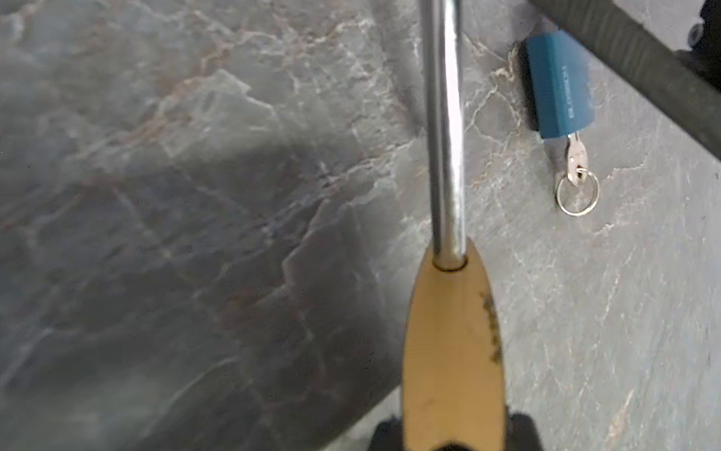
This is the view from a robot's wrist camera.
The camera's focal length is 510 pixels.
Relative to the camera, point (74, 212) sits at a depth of 0.086 meters.
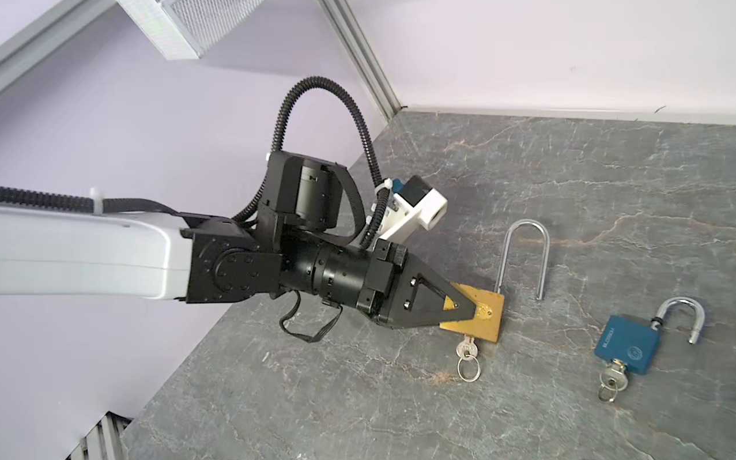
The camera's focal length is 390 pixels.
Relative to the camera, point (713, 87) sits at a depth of 0.387 meters.
